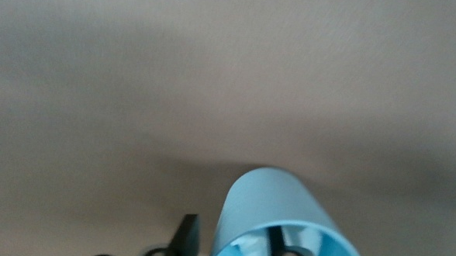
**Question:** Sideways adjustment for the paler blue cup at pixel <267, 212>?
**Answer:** right 18 millimeters

